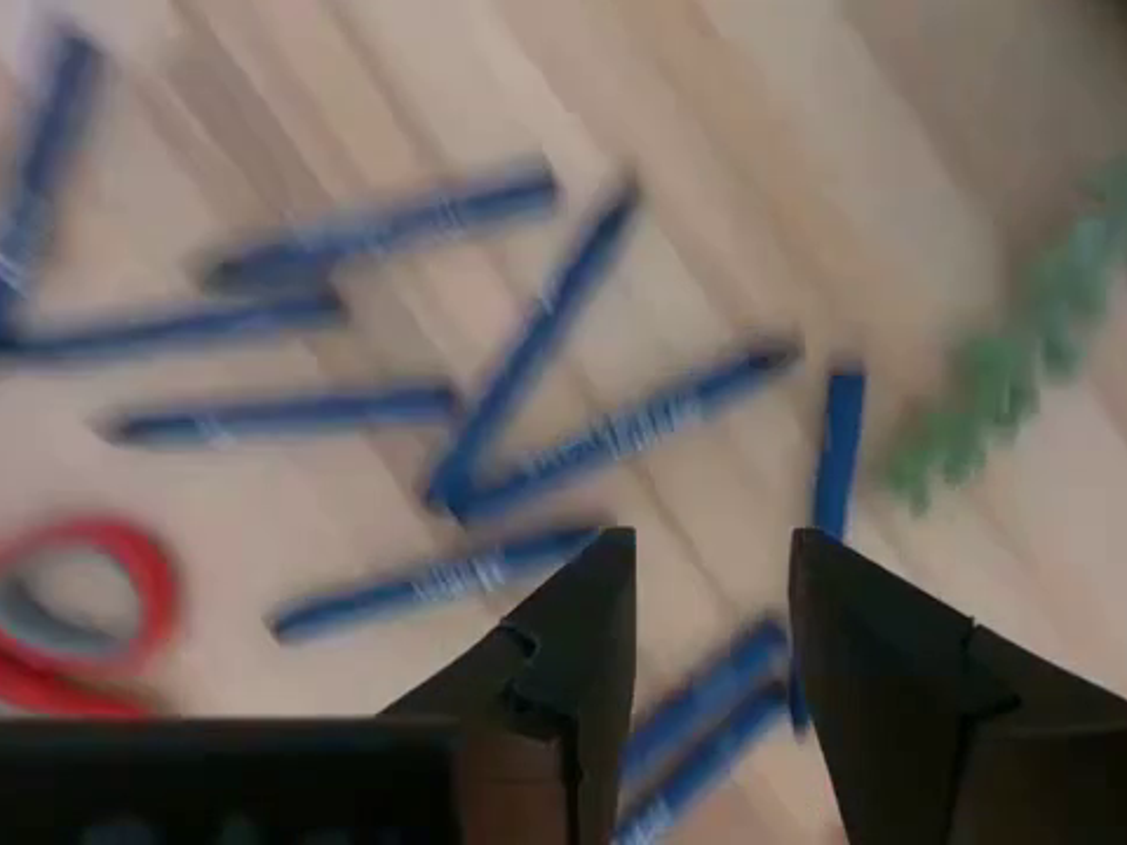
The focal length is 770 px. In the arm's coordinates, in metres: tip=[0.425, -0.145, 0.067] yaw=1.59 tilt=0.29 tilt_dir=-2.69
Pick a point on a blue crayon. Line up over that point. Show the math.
Blue crayon: at (698, 395)
Where the gripper would land: (731, 480)
Error right in the image ≈ -0.008 m
Error up in the image ≈ 0.020 m
Image right, in the arm's axes = (cos(yaw), sin(yaw)) = (cos(1.59), sin(1.59)) = (-0.019, 1.000)
Image up, in the arm's axes = (-sin(yaw), cos(yaw)) = (-1.000, -0.019)
Move = error right · image right + error up · image up = -0.008 · (-0.019, 1.000) + 0.020 · (-1.000, -0.019) = (-0.020, -0.008) m
Goal = tip + move = (0.425, -0.145) + (-0.020, -0.008) = (0.405, -0.153) m
Distance to move = √((-0.020)² + (-0.008)²) = 0.022 m
Lined up before moving (within 0.02 m)? 0.022 ≥ 0.02, so no
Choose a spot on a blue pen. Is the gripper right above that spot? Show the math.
Blue pen: at (585, 271)
Where the gripper would land: (731, 480)
Error right in the image ≈ -0.032 m
Error up in the image ≈ 0.048 m
Image right, in the arm's axes = (cos(yaw), sin(yaw)) = (cos(1.59), sin(1.59)) = (-0.019, 1.000)
Image up, in the arm's axes = (-sin(yaw), cos(yaw)) = (-1.000, -0.019)
Move = error right · image right + error up · image up = -0.032 · (-0.019, 1.000) + 0.048 · (-1.000, -0.019) = (-0.047, -0.033) m
Goal = tip + move = (0.425, -0.145) + (-0.047, -0.033) = (0.378, -0.178) m
Distance to move = √((-0.047)² + (-0.033)²) = 0.057 m
Lined up (within 0.02 m)? 0.057 ≥ 0.02, so no
